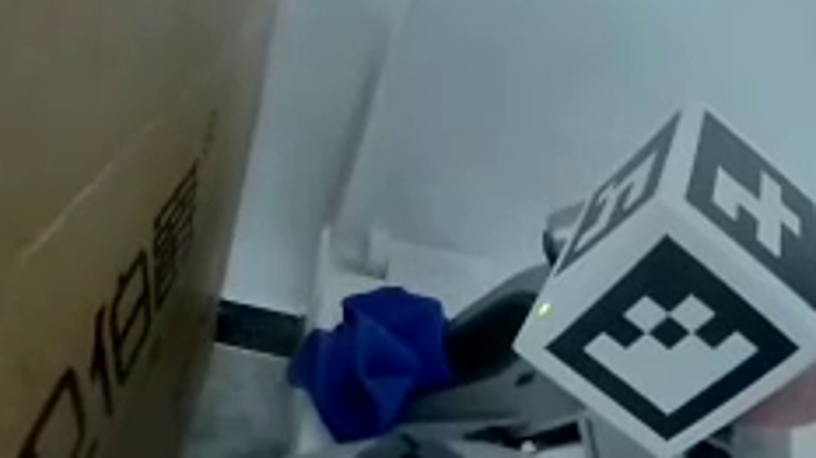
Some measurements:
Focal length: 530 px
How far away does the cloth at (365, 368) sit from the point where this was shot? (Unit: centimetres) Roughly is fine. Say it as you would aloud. twenty-four centimetres
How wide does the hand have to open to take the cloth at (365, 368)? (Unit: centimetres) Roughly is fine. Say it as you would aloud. five centimetres
